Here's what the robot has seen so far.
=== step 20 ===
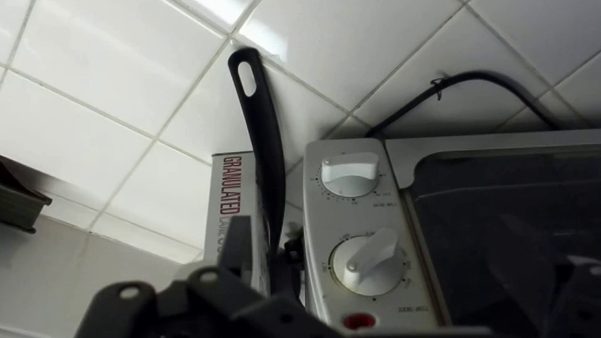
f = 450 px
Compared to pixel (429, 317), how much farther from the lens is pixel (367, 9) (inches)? roughly 2.1 inches
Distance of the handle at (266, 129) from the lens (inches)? roughly 12.9 inches
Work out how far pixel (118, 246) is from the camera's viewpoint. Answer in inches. roughly 17.0 inches
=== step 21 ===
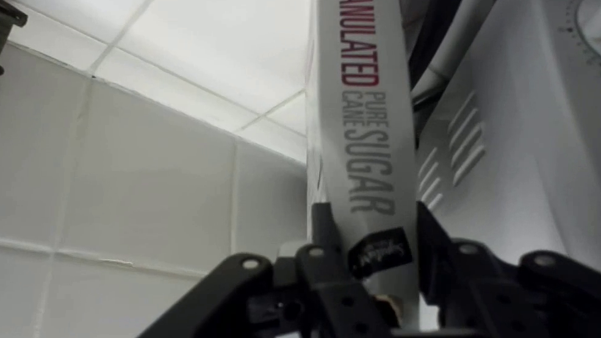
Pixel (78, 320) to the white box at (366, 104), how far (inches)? roughly 7.1 inches
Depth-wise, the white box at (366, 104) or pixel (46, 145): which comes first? the white box at (366, 104)
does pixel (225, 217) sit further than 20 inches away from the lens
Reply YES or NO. NO
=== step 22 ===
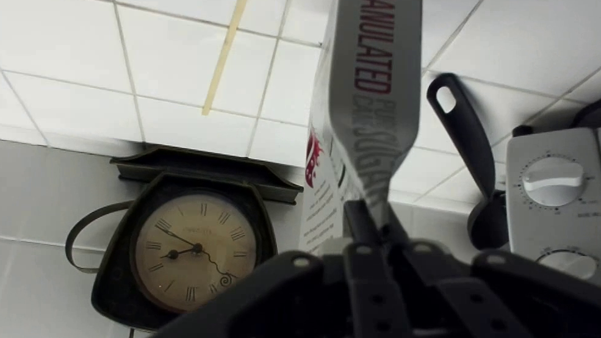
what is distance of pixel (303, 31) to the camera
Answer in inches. roughly 11.8 inches
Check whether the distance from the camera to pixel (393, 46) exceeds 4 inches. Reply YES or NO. YES
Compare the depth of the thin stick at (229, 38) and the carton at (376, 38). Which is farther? the thin stick
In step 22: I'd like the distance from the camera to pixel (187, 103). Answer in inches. roughly 15.7 inches
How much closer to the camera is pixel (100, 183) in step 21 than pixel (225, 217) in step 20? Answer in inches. 2.6 inches
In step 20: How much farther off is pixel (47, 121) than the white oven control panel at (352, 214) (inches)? roughly 1.8 inches
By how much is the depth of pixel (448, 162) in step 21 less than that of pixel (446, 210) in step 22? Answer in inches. 12.9 inches
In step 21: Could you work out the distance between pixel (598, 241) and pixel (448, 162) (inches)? roughly 4.6 inches
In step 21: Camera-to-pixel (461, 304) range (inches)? roughly 4.3 inches
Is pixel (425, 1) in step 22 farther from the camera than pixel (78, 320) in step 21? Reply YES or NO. YES
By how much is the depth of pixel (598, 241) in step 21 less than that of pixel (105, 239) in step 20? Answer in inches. 11.5 inches
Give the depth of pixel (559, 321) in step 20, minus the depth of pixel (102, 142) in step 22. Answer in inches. -15.8 inches
